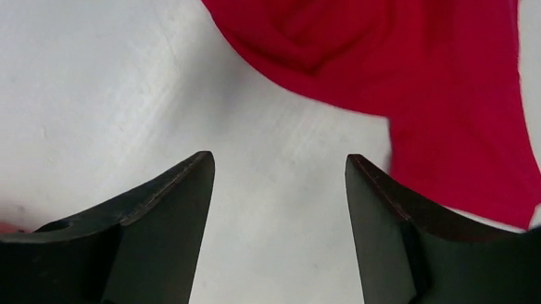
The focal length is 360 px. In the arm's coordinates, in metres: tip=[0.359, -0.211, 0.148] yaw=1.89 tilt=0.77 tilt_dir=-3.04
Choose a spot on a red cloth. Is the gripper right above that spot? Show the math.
Red cloth: pixel (369, 0)
Spot straight below the gripper: (252, 119)
Offset right in the image ≈ 0.083 m
Offset up in the image ≈ 0.086 m
Image right, in the arm's axes = (cos(yaw), sin(yaw)) = (cos(1.89), sin(1.89)) = (-0.314, 0.949)
Image up, in the arm's axes = (-sin(yaw), cos(yaw)) = (-0.949, -0.314)
Move = offset right × image right + offset up × image up = 0.083 × (-0.314, 0.949) + 0.086 × (-0.949, -0.314) = (-0.108, 0.052) m
Target = tip + move = (0.359, -0.211) + (-0.108, 0.052) = (0.251, -0.159) m
Distance to move = √((-0.108)² + 0.052²) = 0.120 m
Lined up (within 0.02 m)? 0.120 ≥ 0.02, so no
